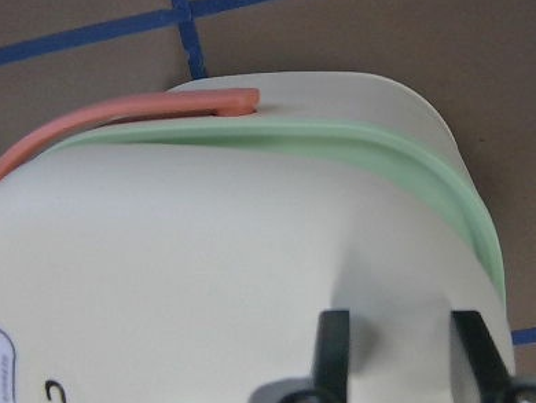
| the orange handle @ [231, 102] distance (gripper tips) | 10.8 cm |
